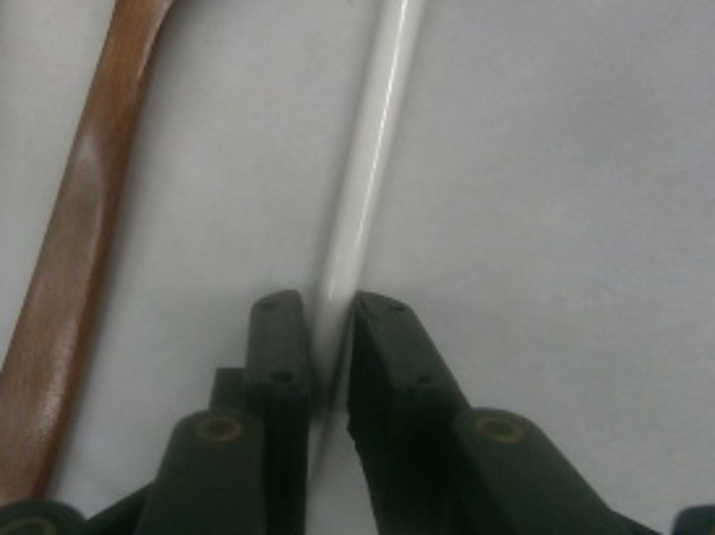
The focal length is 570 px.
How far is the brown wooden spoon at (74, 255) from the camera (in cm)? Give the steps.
True size ≈ 1.2 cm
Endpoints: (41, 245), (106, 266)
Size in the image = √((106 − 41)² + (266 − 245)²) = 68 px
Depth = focal length × true size ÷ size in the image = 570 × 1.2 ÷ 68 = 10.1 cm
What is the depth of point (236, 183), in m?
0.11
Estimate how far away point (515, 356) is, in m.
0.11
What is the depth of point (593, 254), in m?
0.11
